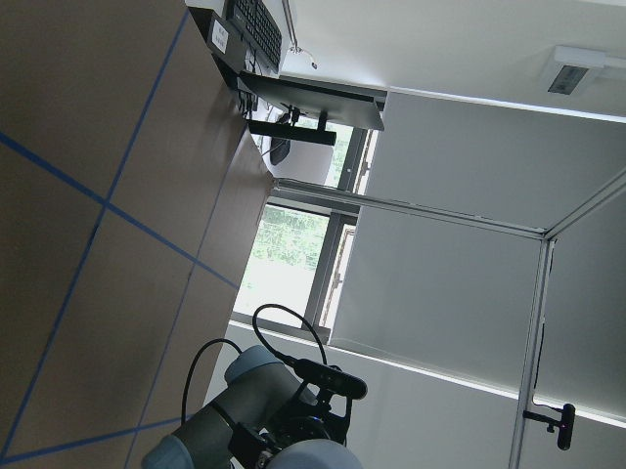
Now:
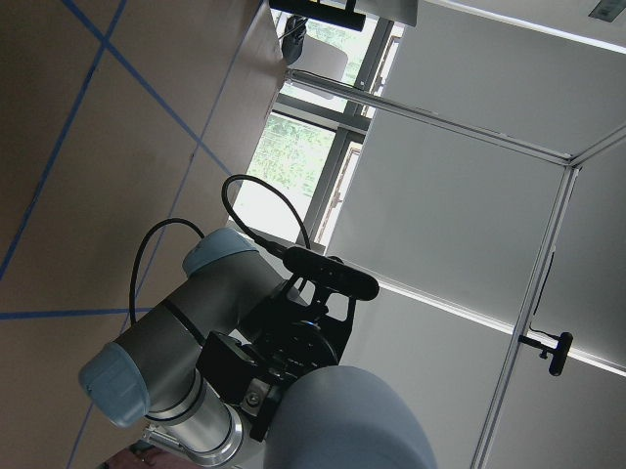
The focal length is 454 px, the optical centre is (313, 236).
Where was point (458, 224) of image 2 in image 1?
[457, 295]
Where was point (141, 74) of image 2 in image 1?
[138, 220]
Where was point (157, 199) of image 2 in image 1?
[159, 320]
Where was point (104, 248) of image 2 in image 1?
[111, 376]
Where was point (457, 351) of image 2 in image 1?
[475, 426]
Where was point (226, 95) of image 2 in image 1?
[217, 215]
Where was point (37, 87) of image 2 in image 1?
[49, 255]
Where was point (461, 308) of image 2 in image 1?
[472, 380]
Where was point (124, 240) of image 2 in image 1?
[130, 365]
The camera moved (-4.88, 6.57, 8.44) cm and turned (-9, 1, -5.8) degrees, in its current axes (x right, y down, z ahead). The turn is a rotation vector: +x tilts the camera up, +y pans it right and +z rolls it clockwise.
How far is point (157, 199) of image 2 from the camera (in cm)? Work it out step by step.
Match in image 1: (159, 320)
Lens distortion: small
Corrected for the turn = (159, 320) rotated by (9, -1, 5.8) degrees = (148, 232)
Shift in y = 232 − 199 = 33 px
Pixels from centre = 232 − 236 = -4 px
Depth = (focal length × move down − pixels from centre × move ahead) / shift = (454 × 6.57 − (-4) × 8.44) / 33 = (2982.78 − (-33.76)) / 33 = 3016.54 / 33 = 91.4 cm
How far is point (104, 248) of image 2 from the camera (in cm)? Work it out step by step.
Match in image 1: (111, 376)
Lens distortion: small
Corrected for the turn = (111, 376) rotated by (9, -1, 5.8) degrees = (99, 281)
Shift in y = 281 − 248 = 33 px
Pixels from centre = 281 − 236 = 45 px
Depth = (focal length × move down − pixels from centre × move ahead) / shift = (454 × 6.57 − 45 × 8.44) / 33 = (2982.78 − 379.8) / 33 = 2602.98 / 33 = 78.9 cm
